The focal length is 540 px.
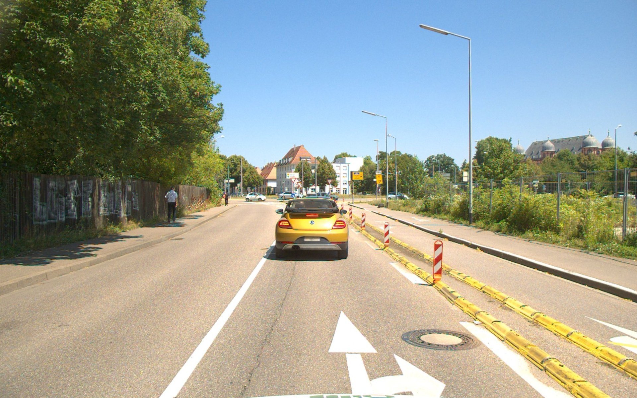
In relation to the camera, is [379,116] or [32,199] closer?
[32,199]

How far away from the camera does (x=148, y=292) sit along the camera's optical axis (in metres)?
8.93

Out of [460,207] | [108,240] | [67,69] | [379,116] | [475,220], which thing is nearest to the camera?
[67,69]

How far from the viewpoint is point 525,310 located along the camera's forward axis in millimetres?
7381

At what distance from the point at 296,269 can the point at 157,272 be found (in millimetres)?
2916

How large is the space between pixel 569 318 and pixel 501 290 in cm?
204

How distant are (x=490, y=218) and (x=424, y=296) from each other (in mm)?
15650

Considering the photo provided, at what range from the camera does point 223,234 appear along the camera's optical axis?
2160 cm

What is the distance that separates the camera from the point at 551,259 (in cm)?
1251

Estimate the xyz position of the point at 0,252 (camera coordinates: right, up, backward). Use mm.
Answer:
(-7333, -1220, -12151)

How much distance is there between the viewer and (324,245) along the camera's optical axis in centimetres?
1192

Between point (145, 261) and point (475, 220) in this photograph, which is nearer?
point (145, 261)

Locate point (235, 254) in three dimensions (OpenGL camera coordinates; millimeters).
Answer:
(-2379, -1510, -14505)

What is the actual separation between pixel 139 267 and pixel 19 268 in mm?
2371

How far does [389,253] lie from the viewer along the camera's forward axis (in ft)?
48.7

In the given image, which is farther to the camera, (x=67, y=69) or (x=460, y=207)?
(x=460, y=207)

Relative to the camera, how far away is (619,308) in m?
7.86

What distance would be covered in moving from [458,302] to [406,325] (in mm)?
1549

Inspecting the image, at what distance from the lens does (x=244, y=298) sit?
8378 millimetres

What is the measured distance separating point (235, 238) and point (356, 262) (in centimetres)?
817

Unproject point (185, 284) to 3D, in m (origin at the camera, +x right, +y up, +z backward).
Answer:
(-2.48, -1.51, -9.61)

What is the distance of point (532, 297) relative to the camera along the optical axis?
360 inches

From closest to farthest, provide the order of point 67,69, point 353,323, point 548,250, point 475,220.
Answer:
1. point 353,323
2. point 67,69
3. point 548,250
4. point 475,220
